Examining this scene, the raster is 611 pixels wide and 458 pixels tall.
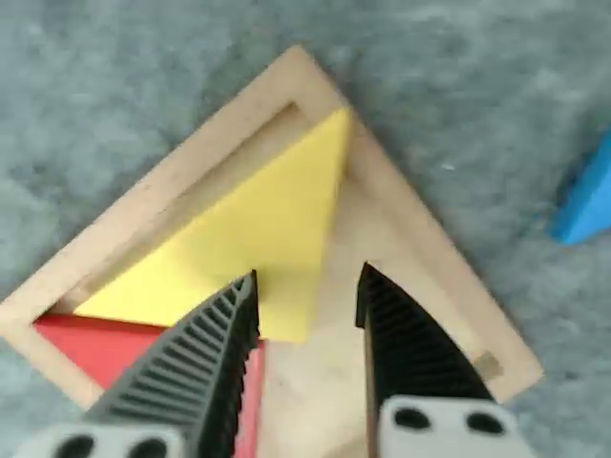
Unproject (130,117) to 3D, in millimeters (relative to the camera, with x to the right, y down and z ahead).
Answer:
(-47, -31, 119)

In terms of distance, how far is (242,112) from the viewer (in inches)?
4.42

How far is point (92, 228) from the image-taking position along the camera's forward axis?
12.2 centimetres

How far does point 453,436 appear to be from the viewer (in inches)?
2.78

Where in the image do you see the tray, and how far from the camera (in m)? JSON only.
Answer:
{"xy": [154, 182], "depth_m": 0.118}

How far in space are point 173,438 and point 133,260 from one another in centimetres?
6.8

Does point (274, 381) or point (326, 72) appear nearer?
point (326, 72)

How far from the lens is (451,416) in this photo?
75 millimetres

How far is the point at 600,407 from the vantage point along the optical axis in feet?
0.481

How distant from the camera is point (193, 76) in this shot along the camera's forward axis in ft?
0.379

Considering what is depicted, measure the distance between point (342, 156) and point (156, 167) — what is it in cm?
5.1

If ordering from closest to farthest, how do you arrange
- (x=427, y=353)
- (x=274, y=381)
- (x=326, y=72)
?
(x=427, y=353) < (x=326, y=72) < (x=274, y=381)

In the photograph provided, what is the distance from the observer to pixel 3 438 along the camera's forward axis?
14.8 cm

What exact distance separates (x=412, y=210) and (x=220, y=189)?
55mm

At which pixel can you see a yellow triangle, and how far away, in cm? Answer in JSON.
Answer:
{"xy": [259, 239], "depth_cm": 11.8}

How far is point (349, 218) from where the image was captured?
0.409 ft

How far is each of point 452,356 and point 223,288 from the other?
58mm

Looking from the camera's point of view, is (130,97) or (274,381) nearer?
(130,97)

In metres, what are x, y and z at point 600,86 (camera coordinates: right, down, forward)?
(0.080, -0.039, 0.116)
